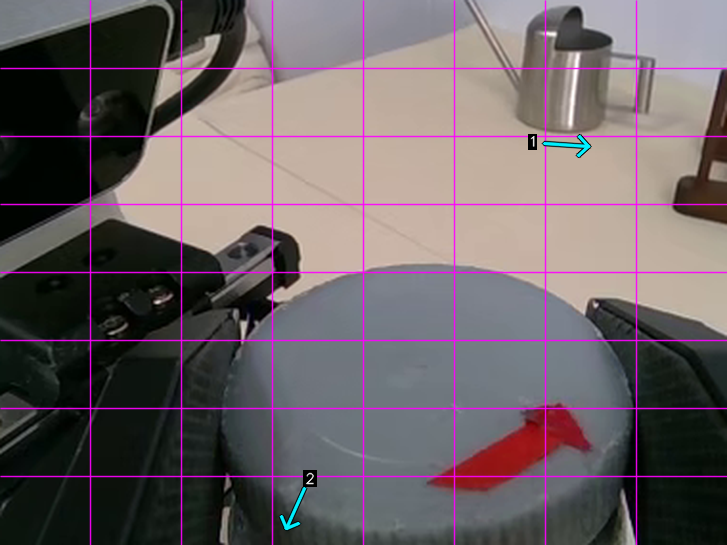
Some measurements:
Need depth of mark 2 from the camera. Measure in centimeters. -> roughly 7.9 centimetres
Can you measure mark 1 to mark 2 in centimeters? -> roughly 55.1 centimetres
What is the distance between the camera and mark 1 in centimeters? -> roughly 58.4 centimetres
